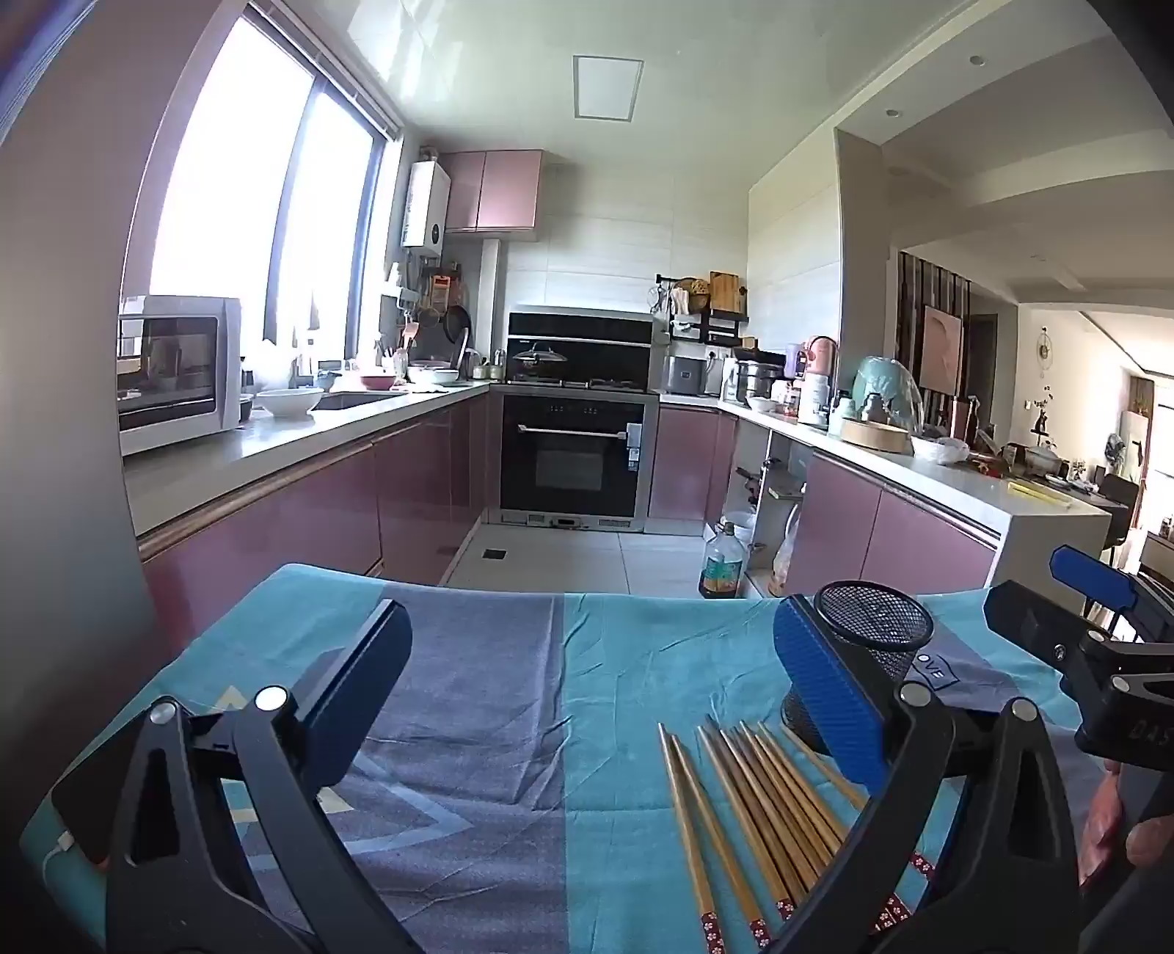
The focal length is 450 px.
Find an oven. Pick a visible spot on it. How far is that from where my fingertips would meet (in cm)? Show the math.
Where the fingertips would meet: at (590, 590), depth ≈ 13.1 cm
Oven: at (577, 452), depth ≈ 225.8 cm
Ahead = object depth − fingertip depth = 225.8 − 13.1 = 212.7 cm
Right of the fingertips ≈ -6.9 cm
Down from the fingertips ≈ -13.8 cm
Total distance = √(ahead² + right² + down²) = √(212.7² + (-6.9)² + (-13.8)²) = 213.3 cm
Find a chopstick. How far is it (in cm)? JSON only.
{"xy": [711, 823], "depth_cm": 16.9}
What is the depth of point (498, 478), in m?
2.282
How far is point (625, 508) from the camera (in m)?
2.340
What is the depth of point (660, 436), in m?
2.231
